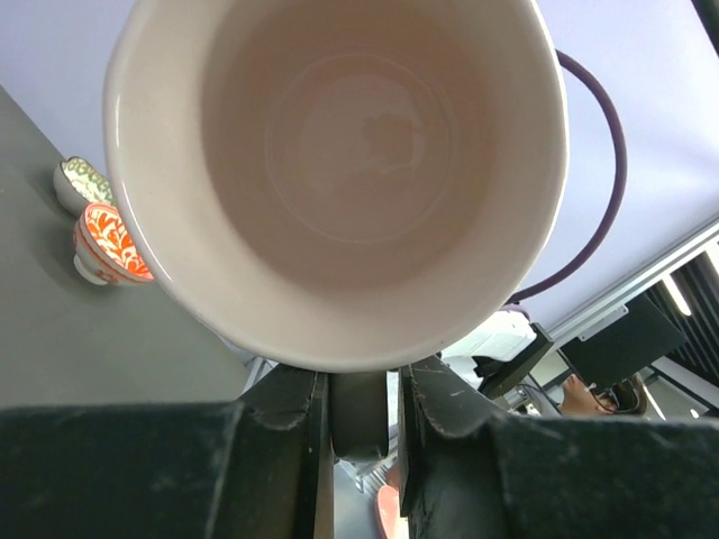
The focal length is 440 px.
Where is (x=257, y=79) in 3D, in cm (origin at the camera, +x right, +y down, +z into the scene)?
(-2.7, -4.8, 11.0)

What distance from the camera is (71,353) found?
1.416ft

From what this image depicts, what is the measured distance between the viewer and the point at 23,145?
577mm

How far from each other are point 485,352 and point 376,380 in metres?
0.420

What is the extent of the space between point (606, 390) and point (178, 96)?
1.021 metres

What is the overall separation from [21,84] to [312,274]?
0.804 metres

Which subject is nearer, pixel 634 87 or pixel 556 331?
pixel 634 87

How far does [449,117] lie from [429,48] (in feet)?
0.060

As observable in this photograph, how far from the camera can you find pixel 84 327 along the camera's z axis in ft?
1.543

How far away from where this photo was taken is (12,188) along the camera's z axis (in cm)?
50.8

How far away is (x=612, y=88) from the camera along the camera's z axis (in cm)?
71.5

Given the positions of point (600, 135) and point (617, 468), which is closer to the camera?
point (617, 468)

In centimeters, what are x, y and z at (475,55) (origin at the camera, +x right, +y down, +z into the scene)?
(2.4, -4.6, 9.4)

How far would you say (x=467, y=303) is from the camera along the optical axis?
9.4 cm

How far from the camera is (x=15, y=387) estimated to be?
14.14 inches

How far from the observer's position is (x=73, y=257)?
0.524 meters

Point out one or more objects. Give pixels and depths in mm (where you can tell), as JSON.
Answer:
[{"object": "mug", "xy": [337, 168], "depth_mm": 125}, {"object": "handle", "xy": [362, 410]}]

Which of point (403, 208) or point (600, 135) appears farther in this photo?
point (600, 135)
